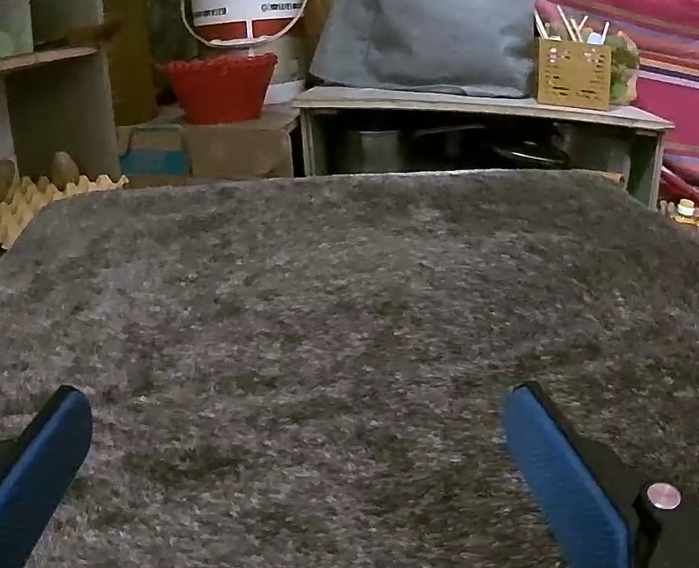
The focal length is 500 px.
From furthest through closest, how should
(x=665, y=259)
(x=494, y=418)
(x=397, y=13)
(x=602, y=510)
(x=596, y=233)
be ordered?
(x=397, y=13)
(x=596, y=233)
(x=665, y=259)
(x=494, y=418)
(x=602, y=510)

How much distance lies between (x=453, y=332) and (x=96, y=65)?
0.81m

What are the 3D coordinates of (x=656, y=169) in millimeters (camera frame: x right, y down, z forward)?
(630, -218, 875)

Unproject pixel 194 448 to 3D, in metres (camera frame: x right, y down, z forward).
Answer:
(-0.076, 0.084, 0.237)

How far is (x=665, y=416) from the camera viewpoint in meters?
0.24

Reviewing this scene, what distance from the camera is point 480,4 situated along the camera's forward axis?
2.830ft

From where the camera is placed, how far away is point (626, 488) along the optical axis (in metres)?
0.07

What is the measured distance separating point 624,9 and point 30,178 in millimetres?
1503

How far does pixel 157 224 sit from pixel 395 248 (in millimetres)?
240

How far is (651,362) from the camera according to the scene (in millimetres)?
282

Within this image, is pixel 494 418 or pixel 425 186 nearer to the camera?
pixel 494 418

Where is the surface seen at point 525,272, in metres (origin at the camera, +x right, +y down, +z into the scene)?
(0.144, -0.008, 0.398)

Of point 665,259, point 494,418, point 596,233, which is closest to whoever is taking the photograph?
point 494,418

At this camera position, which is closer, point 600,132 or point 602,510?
point 602,510

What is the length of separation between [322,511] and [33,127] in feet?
3.23

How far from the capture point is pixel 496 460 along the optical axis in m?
0.23

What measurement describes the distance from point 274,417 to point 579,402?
0.17m

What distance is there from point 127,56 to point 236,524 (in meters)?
0.97

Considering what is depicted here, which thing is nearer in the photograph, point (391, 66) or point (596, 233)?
point (596, 233)

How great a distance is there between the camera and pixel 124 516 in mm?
195

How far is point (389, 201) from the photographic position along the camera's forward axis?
1.761 ft

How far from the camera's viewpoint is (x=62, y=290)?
375 mm

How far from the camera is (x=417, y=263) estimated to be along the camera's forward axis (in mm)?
418
